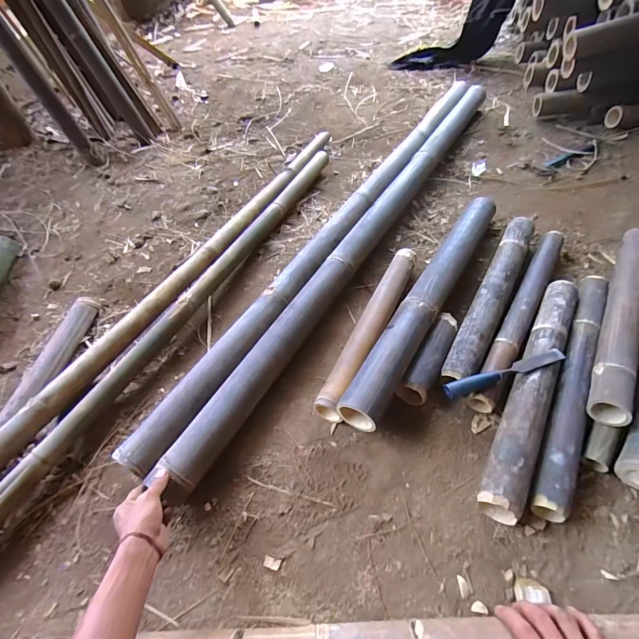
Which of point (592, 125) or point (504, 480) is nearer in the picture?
point (504, 480)

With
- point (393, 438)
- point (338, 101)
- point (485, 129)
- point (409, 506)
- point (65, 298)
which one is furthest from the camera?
point (338, 101)

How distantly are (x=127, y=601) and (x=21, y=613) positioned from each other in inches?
10.87

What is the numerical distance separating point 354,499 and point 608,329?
579 millimetres

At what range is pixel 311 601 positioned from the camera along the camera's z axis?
50.0 centimetres

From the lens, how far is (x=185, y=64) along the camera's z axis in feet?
6.42

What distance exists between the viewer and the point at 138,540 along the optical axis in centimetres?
43.9

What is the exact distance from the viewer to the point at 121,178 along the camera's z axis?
124.9cm

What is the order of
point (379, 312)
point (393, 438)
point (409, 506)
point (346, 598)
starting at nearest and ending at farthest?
1. point (346, 598)
2. point (409, 506)
3. point (393, 438)
4. point (379, 312)

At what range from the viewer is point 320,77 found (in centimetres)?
174.3

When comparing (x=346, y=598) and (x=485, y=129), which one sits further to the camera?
(x=485, y=129)

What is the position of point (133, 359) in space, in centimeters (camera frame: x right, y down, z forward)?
(-37.1, 7.9, 71.4)

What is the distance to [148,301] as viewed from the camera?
802mm

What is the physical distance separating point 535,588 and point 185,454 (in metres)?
0.54

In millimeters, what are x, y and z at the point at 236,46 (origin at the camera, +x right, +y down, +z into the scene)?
(-503, -1647, 2152)

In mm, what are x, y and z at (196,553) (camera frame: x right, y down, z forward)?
(-191, 363, 554)

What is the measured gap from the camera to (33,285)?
926 millimetres

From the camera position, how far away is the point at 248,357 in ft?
2.28

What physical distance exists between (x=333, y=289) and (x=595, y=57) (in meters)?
1.17

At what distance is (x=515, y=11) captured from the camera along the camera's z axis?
1.76 meters

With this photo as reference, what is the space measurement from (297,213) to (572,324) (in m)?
0.75

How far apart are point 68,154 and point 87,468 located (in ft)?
4.08

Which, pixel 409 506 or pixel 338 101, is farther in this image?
pixel 338 101
